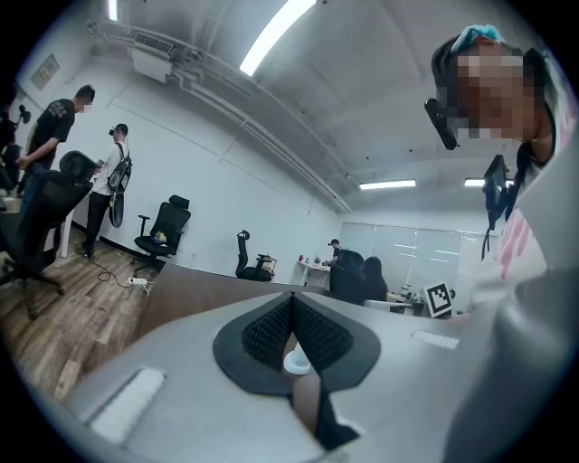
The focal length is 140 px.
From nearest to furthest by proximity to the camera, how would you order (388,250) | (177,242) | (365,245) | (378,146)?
(177,242) < (378,146) < (388,250) < (365,245)

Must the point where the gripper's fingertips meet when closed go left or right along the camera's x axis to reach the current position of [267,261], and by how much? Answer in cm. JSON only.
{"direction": "left", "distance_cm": 38.2}

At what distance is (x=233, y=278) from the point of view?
0.715m

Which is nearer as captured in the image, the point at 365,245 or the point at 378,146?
the point at 378,146

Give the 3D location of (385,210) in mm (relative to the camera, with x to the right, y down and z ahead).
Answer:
(2694, -462, 3415)

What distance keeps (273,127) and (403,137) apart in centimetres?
280.5

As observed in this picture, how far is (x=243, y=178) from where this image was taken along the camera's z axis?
8.260ft

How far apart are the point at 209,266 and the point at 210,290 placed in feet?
7.038

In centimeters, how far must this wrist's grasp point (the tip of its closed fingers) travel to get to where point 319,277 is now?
403.3

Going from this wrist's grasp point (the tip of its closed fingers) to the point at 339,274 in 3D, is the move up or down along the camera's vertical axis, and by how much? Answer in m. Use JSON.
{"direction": "down", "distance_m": 0.392}

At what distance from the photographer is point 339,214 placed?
459.2 centimetres

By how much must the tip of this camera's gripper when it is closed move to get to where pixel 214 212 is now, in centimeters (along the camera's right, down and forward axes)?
(-136.8, -29.5, 213.3)

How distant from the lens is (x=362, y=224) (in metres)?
3.838

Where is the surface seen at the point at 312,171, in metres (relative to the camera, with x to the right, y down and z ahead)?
(0.471, -1.215, 2.860)

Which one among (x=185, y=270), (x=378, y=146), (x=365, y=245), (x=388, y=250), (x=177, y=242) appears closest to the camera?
(x=185, y=270)

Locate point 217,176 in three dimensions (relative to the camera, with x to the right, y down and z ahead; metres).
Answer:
(-1.325, -0.898, 2.207)

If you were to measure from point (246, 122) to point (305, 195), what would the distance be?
2.199 m

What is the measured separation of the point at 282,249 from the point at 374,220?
2743 mm

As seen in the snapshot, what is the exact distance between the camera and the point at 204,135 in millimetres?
1953

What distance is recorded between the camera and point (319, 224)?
4000 mm

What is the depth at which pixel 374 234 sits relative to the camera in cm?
343.7

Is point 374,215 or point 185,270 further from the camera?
point 374,215

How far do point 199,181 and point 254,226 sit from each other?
4.400 ft

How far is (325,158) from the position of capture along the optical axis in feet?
10.957

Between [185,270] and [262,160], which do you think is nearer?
[185,270]

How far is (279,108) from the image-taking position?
2337 millimetres

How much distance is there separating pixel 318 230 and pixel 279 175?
194.2 cm
